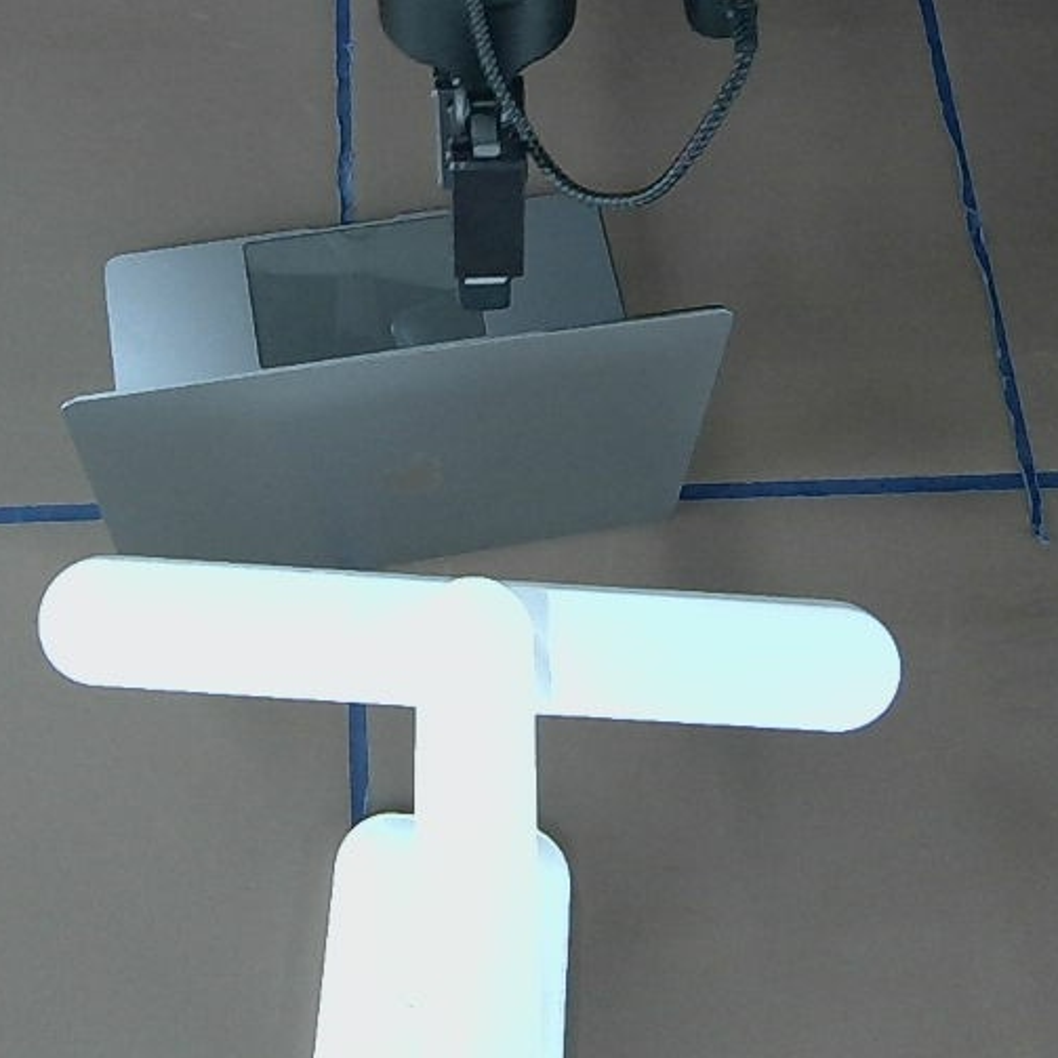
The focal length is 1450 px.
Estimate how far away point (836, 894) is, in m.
0.756
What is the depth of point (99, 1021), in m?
0.723
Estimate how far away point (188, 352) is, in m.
0.854
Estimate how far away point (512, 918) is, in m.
0.422
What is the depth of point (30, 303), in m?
0.878
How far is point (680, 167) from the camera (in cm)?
93.0
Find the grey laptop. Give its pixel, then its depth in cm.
(446, 385), 66.4 cm
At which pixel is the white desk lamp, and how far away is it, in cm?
(446, 932), 42.2 cm
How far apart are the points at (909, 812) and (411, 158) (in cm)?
48.1
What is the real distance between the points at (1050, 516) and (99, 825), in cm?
56.2
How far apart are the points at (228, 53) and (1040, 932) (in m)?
0.701
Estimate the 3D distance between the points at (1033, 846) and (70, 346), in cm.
60.7
